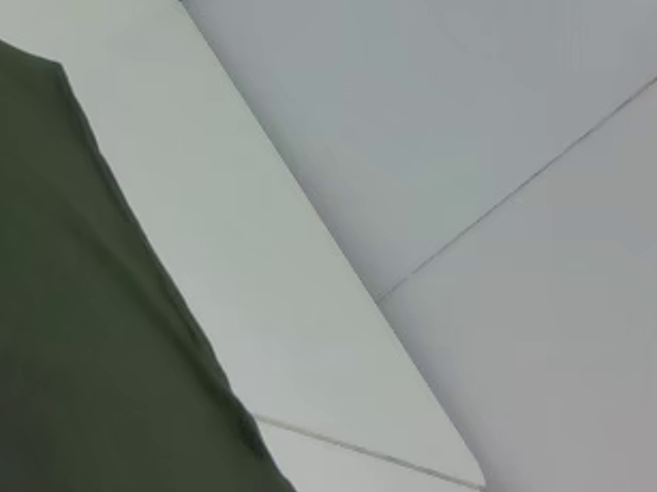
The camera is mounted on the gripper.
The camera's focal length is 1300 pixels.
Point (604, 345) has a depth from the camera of 39.2in.
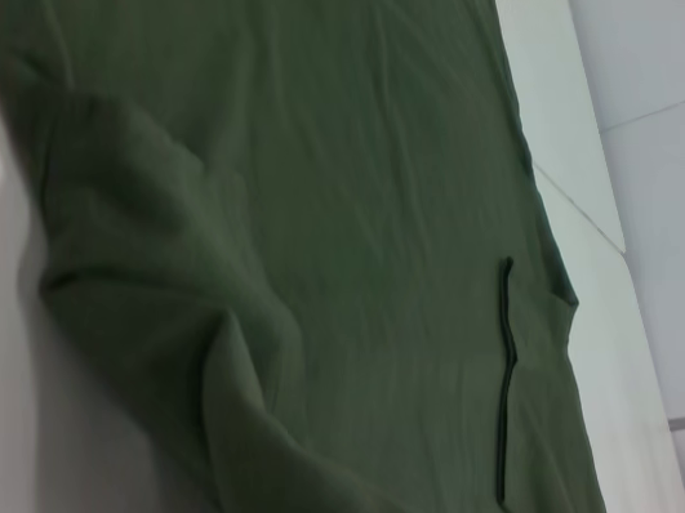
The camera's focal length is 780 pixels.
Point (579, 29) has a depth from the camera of 43.6in.
